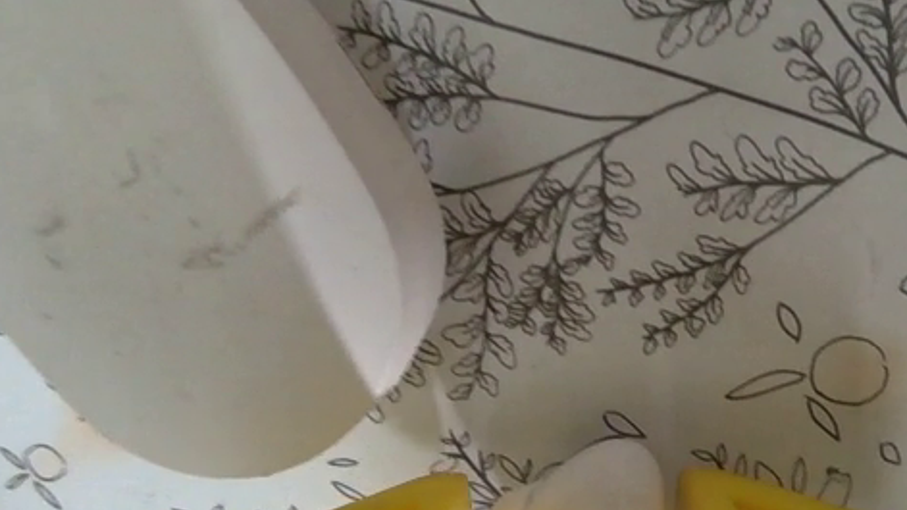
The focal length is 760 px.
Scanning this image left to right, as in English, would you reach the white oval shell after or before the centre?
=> before
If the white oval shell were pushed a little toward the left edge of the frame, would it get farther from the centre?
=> yes
